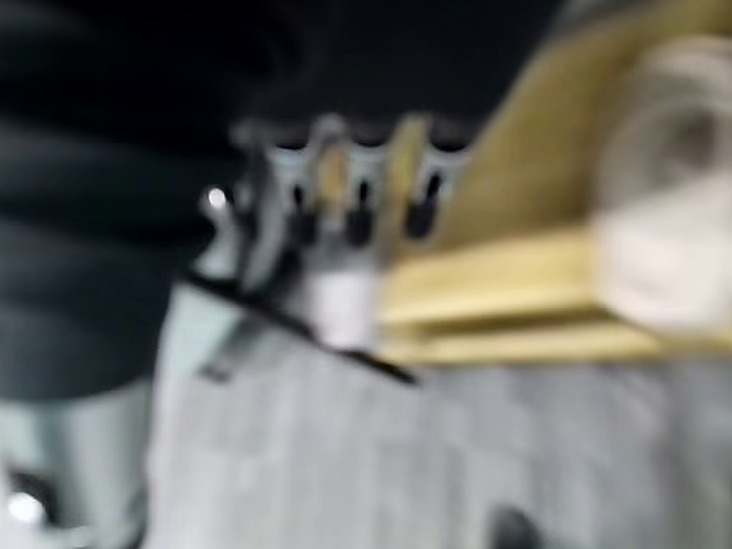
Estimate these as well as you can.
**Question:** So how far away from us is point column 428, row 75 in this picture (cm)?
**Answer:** 11.1 cm

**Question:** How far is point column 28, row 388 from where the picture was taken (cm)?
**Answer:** 9.3 cm

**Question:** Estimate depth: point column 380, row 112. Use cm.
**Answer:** 11.7 cm

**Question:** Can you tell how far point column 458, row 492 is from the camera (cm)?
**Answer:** 71.5 cm

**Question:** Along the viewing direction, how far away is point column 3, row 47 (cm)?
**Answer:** 7.0 cm

